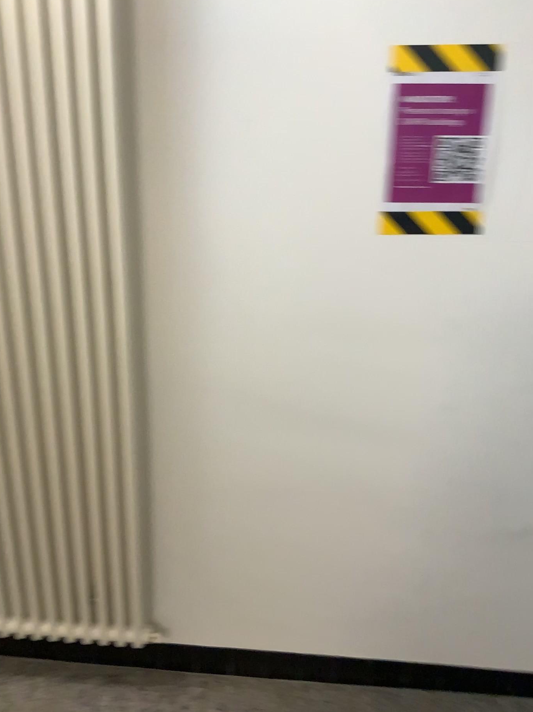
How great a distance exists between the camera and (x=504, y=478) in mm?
1575

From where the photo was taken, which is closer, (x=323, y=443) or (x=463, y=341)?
(x=463, y=341)

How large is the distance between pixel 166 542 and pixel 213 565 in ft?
0.47

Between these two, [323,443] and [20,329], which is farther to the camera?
[323,443]

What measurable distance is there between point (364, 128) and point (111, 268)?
2.08 ft

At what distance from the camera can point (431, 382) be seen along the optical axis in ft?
4.90

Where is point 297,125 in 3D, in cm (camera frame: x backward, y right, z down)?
(-130, 7, -49)

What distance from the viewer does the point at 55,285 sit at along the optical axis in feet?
4.54

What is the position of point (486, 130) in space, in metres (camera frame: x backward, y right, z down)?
(-1.29, 0.46, -0.47)

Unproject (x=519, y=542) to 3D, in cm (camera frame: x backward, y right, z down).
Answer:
(-164, 66, 49)

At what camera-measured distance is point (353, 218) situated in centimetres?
137

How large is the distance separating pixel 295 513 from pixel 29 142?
1.08 meters

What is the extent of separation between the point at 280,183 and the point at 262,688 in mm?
1362

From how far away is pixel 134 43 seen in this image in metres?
1.27

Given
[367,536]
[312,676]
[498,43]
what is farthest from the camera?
[312,676]

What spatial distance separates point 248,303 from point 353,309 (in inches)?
9.6

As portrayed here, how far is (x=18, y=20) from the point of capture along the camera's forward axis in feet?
3.87

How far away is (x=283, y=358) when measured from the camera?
4.88 ft

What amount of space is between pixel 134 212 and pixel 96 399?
17.5 inches

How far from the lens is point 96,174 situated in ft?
4.36

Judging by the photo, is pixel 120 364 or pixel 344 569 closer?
pixel 120 364

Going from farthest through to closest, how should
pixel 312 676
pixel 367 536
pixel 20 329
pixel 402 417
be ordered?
pixel 312 676, pixel 367 536, pixel 402 417, pixel 20 329

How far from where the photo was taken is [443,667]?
5.80 feet
